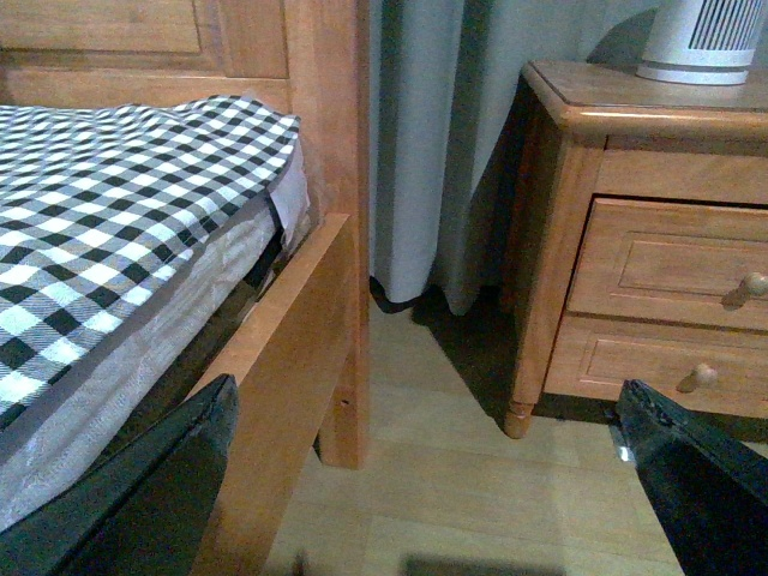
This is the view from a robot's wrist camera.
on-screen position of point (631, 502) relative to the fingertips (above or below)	below
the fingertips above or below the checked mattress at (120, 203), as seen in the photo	below
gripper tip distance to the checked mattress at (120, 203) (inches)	8.5
